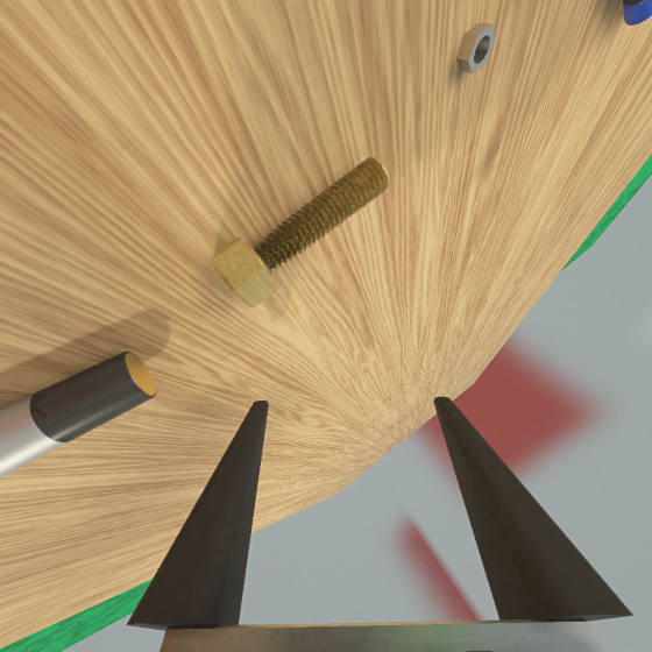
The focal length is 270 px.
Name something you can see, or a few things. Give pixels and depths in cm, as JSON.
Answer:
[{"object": "battery", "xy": [71, 409], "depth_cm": 7.8}, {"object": "bolt", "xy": [297, 233], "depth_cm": 8.3}, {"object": "nut", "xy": [470, 44], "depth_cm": 8.2}]

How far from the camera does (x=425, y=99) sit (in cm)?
9.1

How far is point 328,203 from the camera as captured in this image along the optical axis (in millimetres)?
84

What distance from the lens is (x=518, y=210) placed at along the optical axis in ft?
0.641

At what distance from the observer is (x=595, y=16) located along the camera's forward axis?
109 mm

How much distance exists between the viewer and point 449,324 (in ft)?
0.991

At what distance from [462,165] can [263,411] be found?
5.63 inches

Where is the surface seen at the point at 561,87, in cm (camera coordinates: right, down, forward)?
(11.2, -11.3, 12.8)

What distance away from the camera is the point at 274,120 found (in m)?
0.071

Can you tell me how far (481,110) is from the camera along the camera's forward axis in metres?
0.109

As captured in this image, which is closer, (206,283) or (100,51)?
(100,51)

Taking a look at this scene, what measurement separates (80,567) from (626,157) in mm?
569

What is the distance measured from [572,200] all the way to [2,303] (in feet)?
1.220

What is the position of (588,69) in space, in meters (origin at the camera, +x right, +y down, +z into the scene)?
(0.126, -0.124, 0.129)

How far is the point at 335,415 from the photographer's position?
29.5cm

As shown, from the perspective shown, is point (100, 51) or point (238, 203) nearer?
point (100, 51)

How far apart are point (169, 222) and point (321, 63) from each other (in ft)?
0.186

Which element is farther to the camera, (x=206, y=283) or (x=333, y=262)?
(x=333, y=262)
